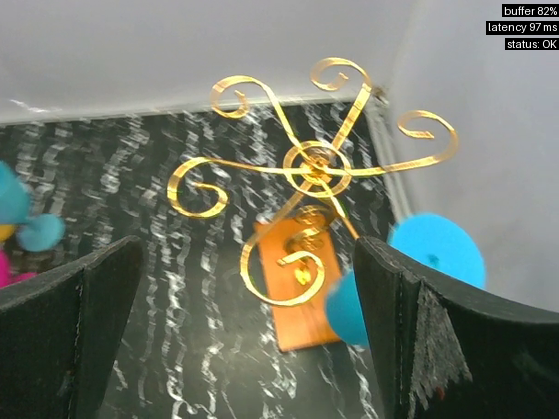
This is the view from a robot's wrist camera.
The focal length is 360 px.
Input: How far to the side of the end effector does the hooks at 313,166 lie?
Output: 0.050 m to the right.
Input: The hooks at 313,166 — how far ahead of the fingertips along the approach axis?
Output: About 0.139 m.
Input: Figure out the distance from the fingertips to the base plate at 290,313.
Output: About 0.431 m.
